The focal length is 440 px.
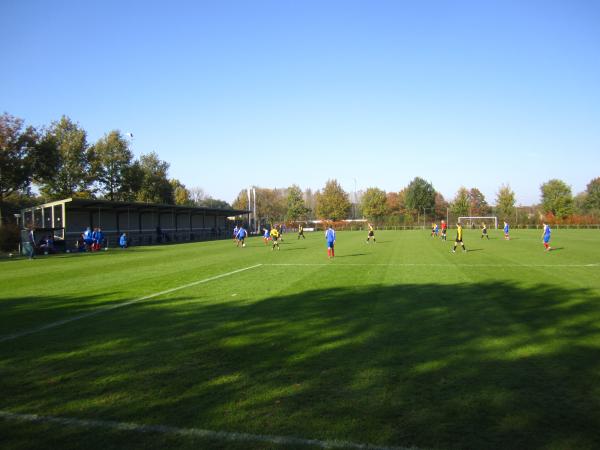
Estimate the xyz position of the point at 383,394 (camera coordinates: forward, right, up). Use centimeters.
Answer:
(479, 91, -185)

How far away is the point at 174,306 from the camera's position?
32.9 ft

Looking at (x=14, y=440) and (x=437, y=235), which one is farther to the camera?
(x=437, y=235)

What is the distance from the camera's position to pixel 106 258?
24922 millimetres

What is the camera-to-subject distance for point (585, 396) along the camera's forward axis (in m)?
4.71

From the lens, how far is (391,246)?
1261 inches

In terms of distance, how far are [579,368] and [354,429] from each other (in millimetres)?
3443

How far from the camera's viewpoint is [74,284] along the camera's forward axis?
46.4ft

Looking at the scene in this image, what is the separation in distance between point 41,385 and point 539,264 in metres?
18.4

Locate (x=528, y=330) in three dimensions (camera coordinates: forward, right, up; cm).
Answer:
(749, 390, -180)

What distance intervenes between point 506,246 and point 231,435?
99.4 feet

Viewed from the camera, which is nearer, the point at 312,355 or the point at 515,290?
the point at 312,355

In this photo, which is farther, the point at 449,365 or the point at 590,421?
the point at 449,365

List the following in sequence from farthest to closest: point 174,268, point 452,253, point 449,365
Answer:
point 452,253 > point 174,268 > point 449,365

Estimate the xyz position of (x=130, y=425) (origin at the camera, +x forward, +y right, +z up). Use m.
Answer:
(4.16, -1.61, -1.90)

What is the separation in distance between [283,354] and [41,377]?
3.12m

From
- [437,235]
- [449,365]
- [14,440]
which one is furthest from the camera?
[437,235]

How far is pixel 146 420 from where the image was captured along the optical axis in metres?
4.25

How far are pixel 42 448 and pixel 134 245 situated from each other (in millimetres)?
41836

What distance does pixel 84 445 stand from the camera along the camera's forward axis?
3793 mm

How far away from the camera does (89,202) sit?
36656 millimetres

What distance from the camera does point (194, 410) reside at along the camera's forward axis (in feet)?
14.5

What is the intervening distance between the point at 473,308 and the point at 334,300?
3108 mm
